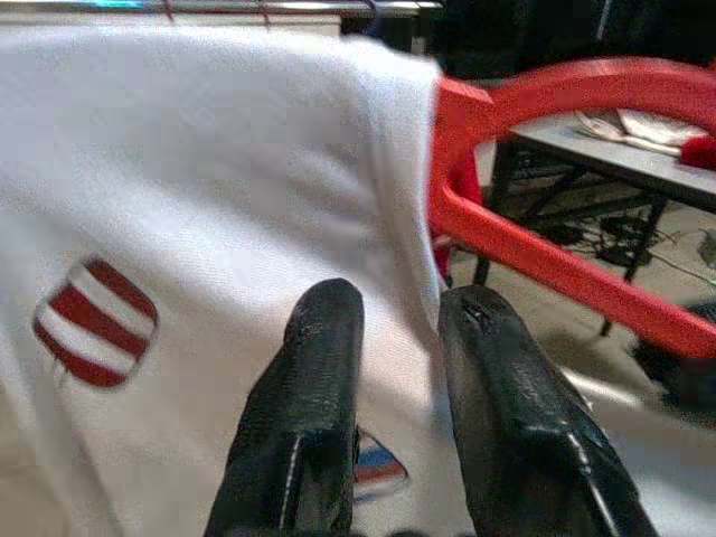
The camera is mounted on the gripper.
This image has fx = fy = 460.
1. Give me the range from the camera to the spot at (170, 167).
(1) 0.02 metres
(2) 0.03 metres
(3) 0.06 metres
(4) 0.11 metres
(4)
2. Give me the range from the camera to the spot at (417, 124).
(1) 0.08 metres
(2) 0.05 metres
(1)
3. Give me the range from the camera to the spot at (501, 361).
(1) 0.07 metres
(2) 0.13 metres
(1)
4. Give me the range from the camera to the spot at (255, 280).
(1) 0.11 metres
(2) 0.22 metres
(1)
